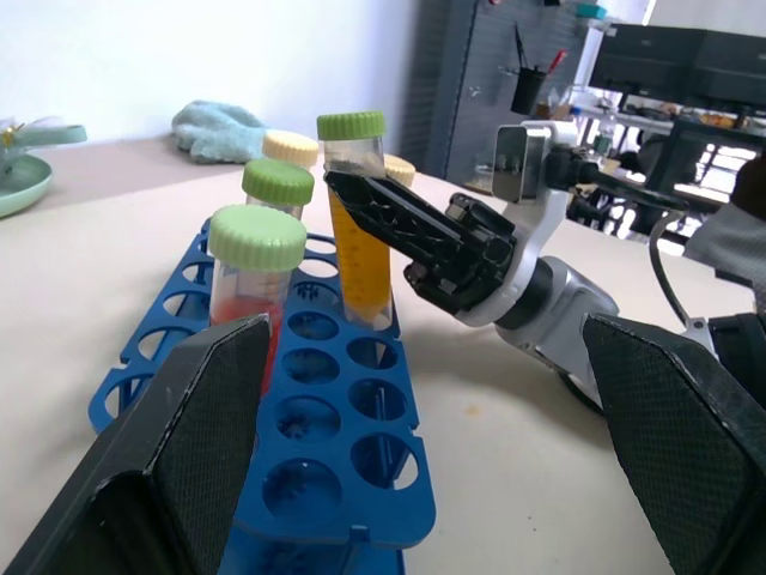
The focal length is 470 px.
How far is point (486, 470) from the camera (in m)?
0.238
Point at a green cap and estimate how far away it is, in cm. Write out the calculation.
Location: (259, 238)
Opposite edges: (210, 232), (304, 243)
Span in pixels = sqrt((304 - 210)^2 + (243 - 232)^2) = 95 px
Actual span ≈ 3.2 cm
Distance from the camera = focal length * actual span / span in pixels = 470 * 3.2 / 95 = 15.8 cm
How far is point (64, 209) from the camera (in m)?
0.448
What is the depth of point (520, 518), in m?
0.216
